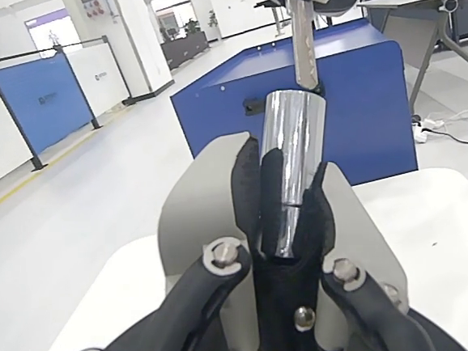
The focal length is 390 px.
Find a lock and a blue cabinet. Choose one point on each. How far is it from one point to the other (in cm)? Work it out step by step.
Lock: at (294, 129), depth ≈ 11.6 cm
Blue cabinet: at (360, 119), depth ≈ 66.3 cm
Gap in the image plane ≈ 14.6 cm
Depth gap = 66.3 - 11.6 = 54.7 cm
Total distance = √(gap in the image plane² + depth gap²) = √(14.6² + 54.7²) = 56.6 cm
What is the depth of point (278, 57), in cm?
101.2
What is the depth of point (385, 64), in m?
0.626
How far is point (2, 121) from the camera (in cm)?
373.2
